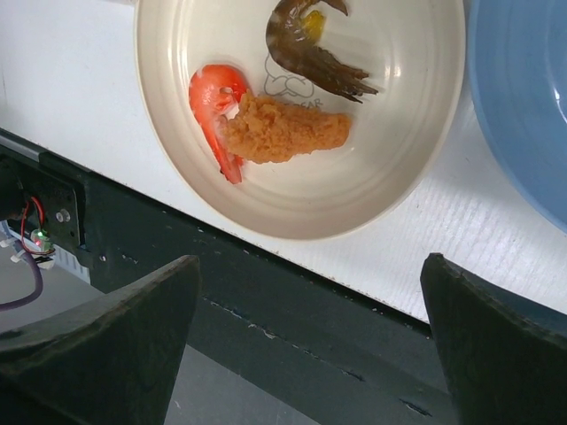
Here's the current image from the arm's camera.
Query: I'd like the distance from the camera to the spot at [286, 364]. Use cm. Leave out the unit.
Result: 31.3
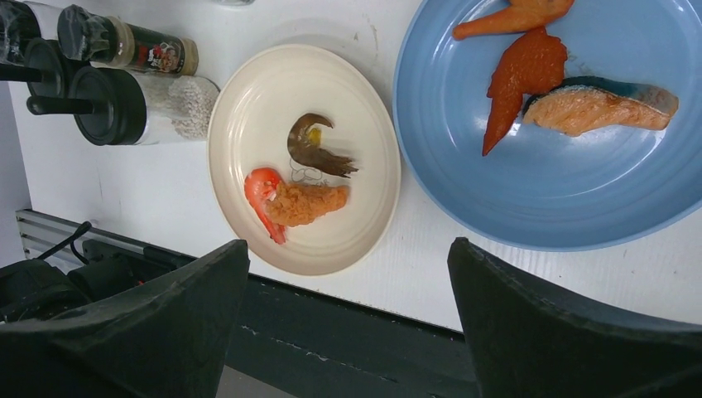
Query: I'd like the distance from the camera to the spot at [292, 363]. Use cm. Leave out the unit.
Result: 39.4
